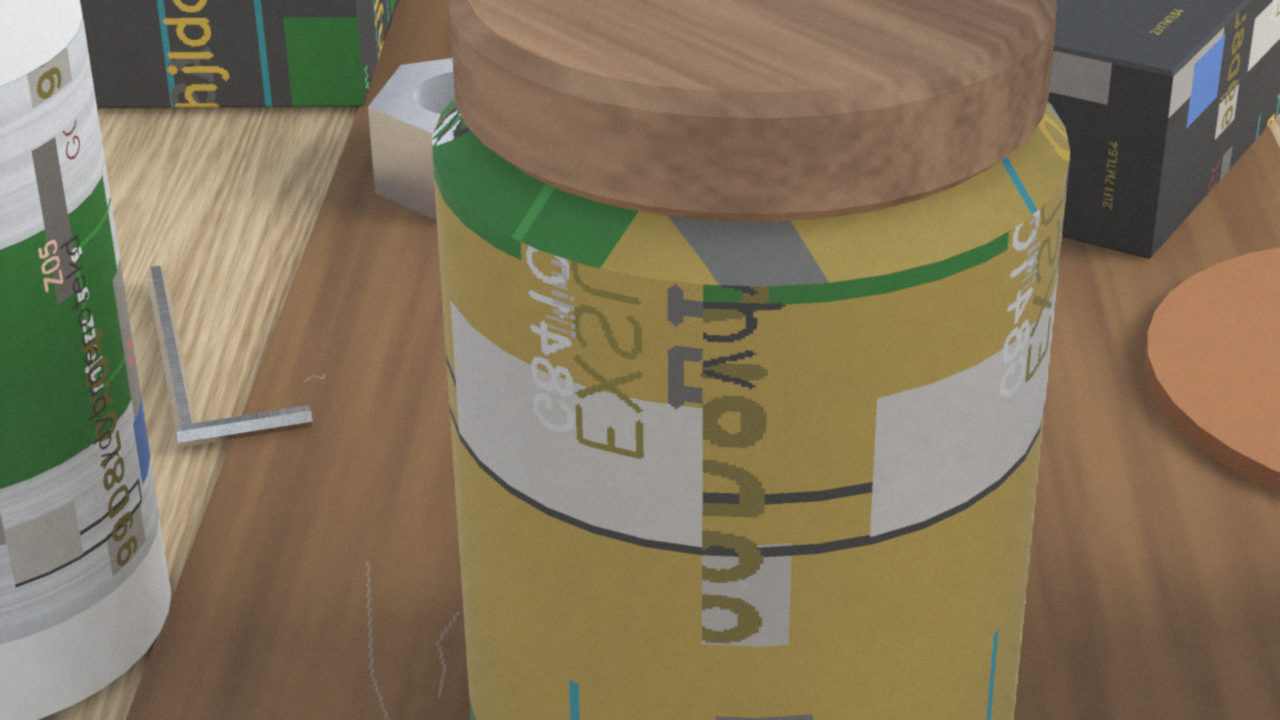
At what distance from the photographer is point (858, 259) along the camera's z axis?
231mm

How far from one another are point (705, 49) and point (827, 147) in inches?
0.73

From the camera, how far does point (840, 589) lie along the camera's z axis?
0.251m

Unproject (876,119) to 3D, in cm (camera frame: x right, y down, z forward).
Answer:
(2.4, -2.5, 22.4)

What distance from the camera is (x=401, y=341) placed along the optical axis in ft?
1.345

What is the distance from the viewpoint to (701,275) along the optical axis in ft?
0.754

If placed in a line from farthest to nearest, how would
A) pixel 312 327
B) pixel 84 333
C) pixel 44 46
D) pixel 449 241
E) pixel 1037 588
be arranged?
pixel 312 327 > pixel 1037 588 > pixel 84 333 > pixel 44 46 > pixel 449 241

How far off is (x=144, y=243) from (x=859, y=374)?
0.248 meters

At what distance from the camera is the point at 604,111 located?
0.743ft

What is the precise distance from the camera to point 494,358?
0.823ft

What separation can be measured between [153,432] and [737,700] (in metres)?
0.164

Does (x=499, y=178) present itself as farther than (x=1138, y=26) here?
No

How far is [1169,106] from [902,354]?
0.652 ft

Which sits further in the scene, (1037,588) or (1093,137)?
(1093,137)

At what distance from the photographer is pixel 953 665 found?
26.7 centimetres

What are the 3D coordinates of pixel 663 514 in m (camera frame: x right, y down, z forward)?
(0.003, 0.018, 0.246)

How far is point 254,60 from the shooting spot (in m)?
0.495
